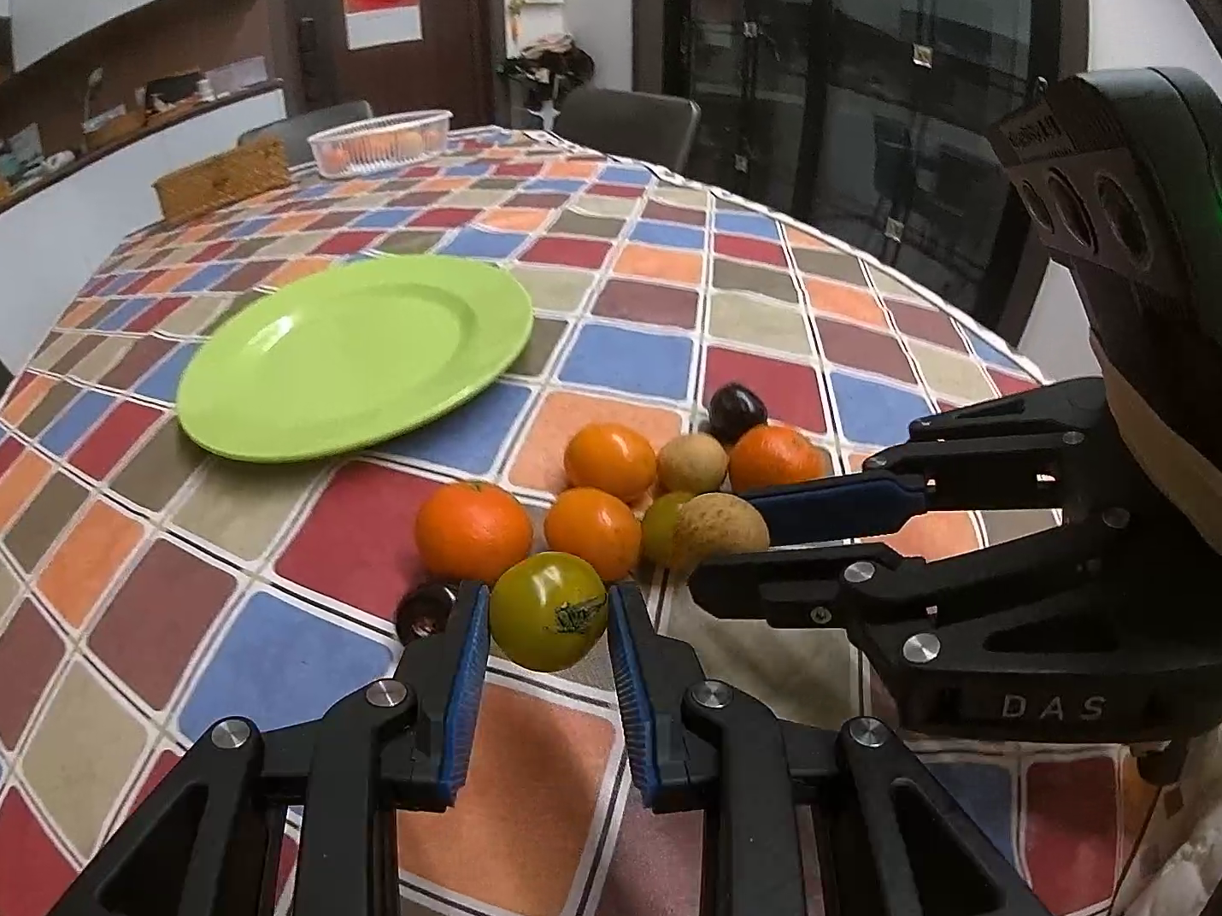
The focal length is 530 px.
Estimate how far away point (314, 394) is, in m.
0.270
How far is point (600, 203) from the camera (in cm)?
51.8
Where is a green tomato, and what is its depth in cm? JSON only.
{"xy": [548, 610], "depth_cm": 11.5}
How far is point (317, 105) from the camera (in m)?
1.739
